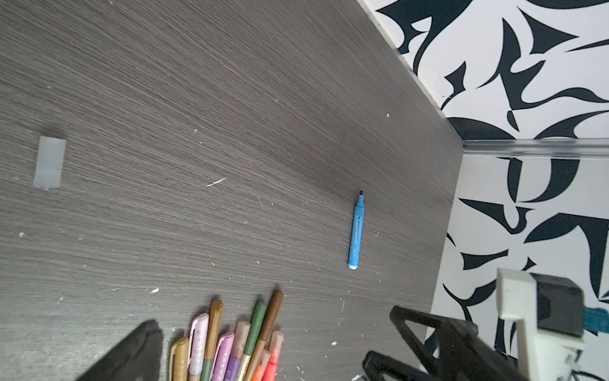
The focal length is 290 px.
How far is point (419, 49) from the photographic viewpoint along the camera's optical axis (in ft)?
1.864

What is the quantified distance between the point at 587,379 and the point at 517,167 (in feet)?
1.453

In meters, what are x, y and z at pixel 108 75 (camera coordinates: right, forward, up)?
(-0.169, 0.237, 0.094)

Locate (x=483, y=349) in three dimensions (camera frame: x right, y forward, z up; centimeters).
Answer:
(4.9, 8.3, -4.1)

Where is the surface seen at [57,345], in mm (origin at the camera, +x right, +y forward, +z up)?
(-203, 234, -118)

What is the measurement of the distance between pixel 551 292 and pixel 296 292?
29.0 centimetres

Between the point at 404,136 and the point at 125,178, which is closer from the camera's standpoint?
the point at 125,178

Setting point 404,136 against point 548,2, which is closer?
point 548,2

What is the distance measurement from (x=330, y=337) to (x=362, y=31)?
1.557ft

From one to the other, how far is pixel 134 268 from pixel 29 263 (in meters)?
0.075

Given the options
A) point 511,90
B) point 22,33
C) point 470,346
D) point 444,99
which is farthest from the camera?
point 444,99

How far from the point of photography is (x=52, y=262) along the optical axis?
8.86 inches

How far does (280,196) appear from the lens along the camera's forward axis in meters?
0.382

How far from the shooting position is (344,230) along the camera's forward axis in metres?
0.482

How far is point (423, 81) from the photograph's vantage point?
65.4cm

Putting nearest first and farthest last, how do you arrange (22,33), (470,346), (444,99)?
(470,346)
(22,33)
(444,99)

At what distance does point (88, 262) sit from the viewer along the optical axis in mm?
242

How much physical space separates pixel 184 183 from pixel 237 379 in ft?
0.753

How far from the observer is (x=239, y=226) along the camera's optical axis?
0.342m

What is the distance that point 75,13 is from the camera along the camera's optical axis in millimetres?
217

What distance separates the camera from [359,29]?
0.462 metres

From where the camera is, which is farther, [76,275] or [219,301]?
[219,301]

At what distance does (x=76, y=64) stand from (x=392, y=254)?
56.6cm
